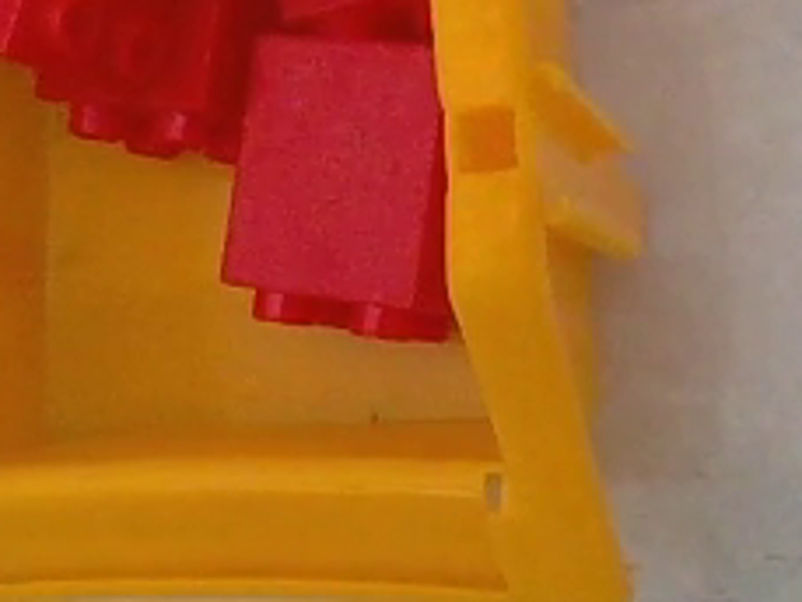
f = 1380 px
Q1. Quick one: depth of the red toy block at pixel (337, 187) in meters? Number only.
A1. 0.198

